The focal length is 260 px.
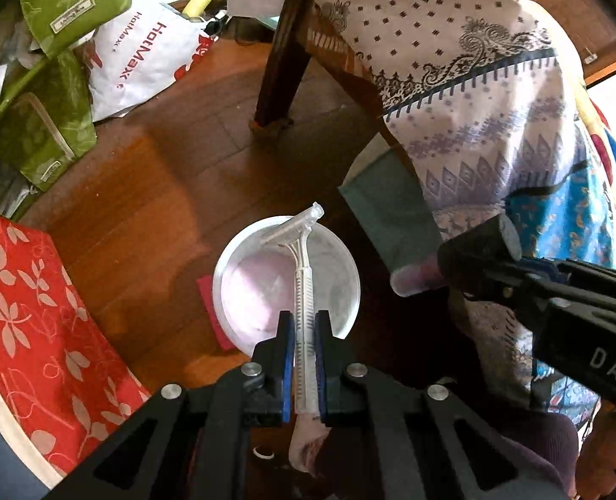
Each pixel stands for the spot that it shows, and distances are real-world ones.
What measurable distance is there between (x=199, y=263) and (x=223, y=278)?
7.81 inches

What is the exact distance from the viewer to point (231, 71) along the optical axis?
54.3cm

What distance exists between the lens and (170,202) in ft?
1.50

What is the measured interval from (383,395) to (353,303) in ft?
0.89

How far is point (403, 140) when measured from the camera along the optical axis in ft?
0.65

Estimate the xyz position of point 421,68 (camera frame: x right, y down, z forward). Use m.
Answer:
(0.096, -0.154, 0.166)

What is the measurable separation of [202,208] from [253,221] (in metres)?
0.10

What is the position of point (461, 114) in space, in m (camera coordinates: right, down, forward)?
(0.117, -0.104, 0.154)

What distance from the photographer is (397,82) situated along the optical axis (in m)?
0.19

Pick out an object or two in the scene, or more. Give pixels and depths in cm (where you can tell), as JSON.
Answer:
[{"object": "red floral box", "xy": [29, 311]}, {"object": "white HotMax bag", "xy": [144, 61], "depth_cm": 36.4}, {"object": "patterned bedsheet", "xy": [475, 129], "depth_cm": 15.6}, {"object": "wooden floor", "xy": [148, 180], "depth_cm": 44.9}, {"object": "clear disposable razor", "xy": [301, 273]}, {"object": "white bucket", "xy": [237, 273]}]

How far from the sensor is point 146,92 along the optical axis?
438 millimetres

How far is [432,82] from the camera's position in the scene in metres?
0.16

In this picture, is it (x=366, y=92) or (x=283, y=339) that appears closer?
(x=283, y=339)

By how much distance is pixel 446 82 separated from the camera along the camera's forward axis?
0.500 feet

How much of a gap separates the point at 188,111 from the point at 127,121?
15.3 cm

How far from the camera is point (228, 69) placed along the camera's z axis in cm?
54.1

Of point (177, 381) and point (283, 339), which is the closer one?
point (283, 339)

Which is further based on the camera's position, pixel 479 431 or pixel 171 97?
pixel 171 97
